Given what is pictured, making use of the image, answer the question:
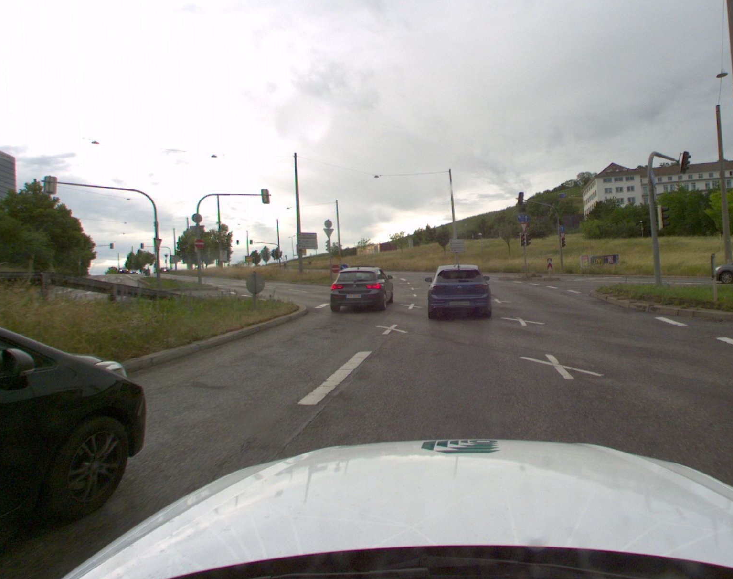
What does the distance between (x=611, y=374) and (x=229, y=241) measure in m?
82.1

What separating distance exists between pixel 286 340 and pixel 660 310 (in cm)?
955

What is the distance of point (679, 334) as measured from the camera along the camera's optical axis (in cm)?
831

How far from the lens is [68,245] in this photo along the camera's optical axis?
61.7 metres

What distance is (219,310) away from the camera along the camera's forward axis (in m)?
14.5

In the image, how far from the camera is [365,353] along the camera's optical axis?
8.42 m

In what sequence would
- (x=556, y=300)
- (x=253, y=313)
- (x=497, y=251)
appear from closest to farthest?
(x=253, y=313), (x=556, y=300), (x=497, y=251)

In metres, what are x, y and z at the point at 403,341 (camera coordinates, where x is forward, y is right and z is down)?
(9.43, 0.80, 1.02)

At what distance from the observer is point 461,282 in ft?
38.5

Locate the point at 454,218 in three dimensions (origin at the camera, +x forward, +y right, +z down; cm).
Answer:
(5297, 1047, -820)

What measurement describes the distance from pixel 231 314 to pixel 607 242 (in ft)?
199

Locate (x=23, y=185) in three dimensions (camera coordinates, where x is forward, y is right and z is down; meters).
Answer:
(61.00, -38.35, -11.99)

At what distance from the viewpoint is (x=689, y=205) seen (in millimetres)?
69660

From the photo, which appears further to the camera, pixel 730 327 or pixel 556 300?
pixel 556 300

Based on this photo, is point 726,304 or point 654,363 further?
point 726,304

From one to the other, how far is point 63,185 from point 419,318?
2422 centimetres

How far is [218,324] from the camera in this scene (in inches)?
465

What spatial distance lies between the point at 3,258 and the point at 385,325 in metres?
39.3

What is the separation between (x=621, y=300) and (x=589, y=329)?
449 centimetres

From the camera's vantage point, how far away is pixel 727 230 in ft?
83.7

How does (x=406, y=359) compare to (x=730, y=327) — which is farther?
(x=730, y=327)

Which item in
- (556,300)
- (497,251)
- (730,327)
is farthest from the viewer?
(497,251)

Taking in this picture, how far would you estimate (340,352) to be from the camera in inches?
342
